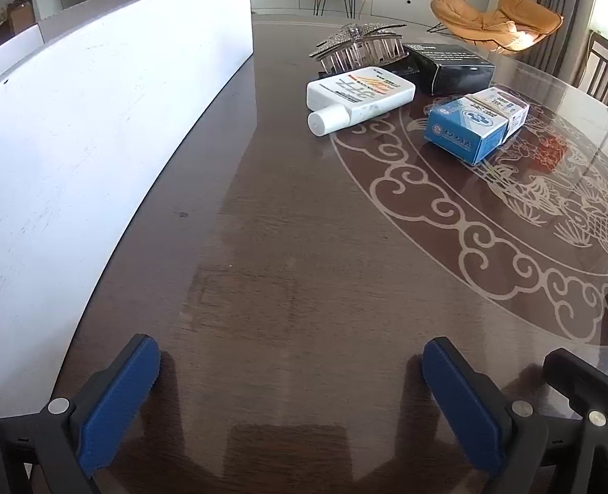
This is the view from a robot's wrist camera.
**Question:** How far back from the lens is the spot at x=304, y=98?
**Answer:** 226 millimeters.

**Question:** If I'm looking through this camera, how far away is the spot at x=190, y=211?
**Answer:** 153 millimeters.

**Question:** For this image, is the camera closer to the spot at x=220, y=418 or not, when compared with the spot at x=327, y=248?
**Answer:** Yes.

